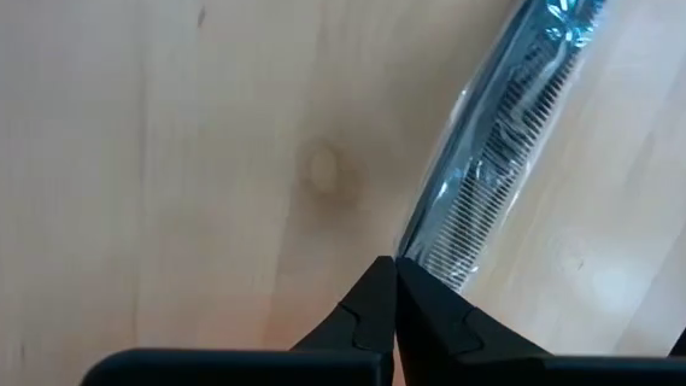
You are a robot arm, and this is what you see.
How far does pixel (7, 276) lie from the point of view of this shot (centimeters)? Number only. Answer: 12.9
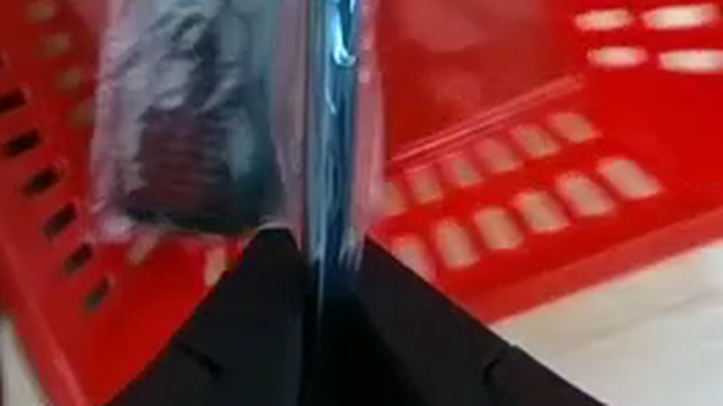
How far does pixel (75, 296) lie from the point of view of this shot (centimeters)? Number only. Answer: 13.9
